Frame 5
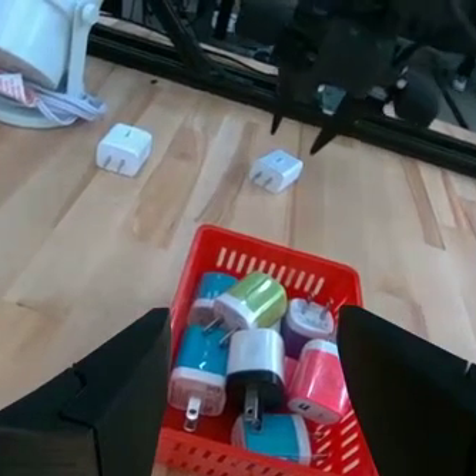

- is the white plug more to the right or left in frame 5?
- Left
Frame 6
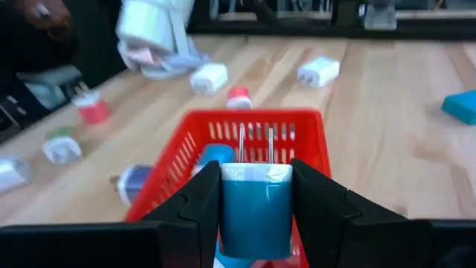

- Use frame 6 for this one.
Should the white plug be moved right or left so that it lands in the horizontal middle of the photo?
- Left
